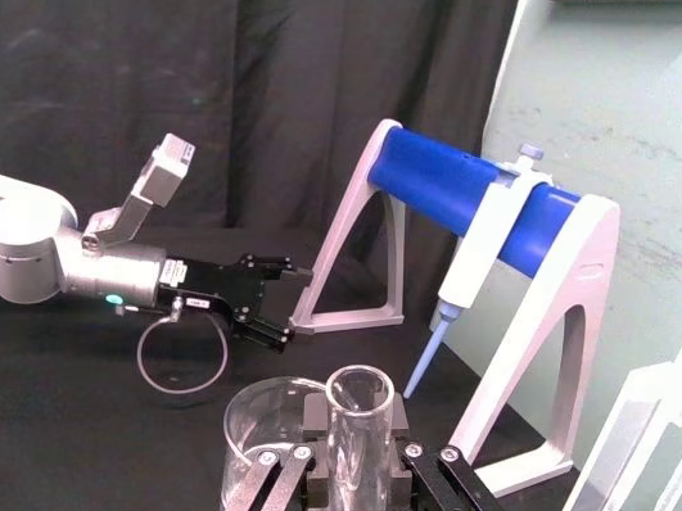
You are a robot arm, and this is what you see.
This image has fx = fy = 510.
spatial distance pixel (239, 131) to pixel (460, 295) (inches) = 24
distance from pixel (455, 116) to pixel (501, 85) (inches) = 4
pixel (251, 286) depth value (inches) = 19
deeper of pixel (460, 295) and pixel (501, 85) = pixel (501, 85)
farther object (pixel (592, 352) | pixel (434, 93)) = pixel (434, 93)
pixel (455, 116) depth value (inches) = 38
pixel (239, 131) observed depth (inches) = 35
